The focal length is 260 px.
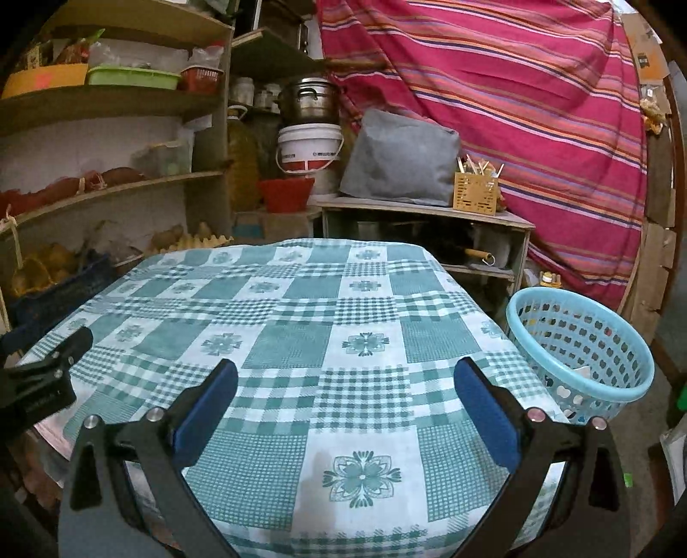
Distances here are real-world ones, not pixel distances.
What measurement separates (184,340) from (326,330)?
17.6 cm

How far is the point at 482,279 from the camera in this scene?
1094mm

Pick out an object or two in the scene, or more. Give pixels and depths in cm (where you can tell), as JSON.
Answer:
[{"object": "light blue perforated plastic basket", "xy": [580, 352]}, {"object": "striped pink curtain", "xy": [515, 107], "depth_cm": 83.4}, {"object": "low wooden cabinet", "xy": [425, 223]}, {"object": "white bucket", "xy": [309, 150], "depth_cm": 103.8}, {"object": "teal-and-white checked cloth", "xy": [301, 326], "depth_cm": 30.8}]

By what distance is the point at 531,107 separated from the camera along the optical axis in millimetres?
804

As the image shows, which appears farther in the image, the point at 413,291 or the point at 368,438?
the point at 413,291

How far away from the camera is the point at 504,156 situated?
925 millimetres

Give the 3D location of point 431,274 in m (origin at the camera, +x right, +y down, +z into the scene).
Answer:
(0.150, -0.012, 0.442)

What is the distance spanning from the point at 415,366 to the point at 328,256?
0.357 metres

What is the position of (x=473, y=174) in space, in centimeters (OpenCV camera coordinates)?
(43.3, -35.8, 76.0)

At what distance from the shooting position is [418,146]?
0.837 meters

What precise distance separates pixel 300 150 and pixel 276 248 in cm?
68.3

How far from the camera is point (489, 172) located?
0.771 m

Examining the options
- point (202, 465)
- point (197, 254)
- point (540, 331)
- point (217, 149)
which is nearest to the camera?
point (202, 465)

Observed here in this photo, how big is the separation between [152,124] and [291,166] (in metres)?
0.661

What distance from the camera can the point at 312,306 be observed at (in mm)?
355

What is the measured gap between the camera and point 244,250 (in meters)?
0.568

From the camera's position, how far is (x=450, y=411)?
0.183m

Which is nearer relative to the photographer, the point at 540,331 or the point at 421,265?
the point at 540,331
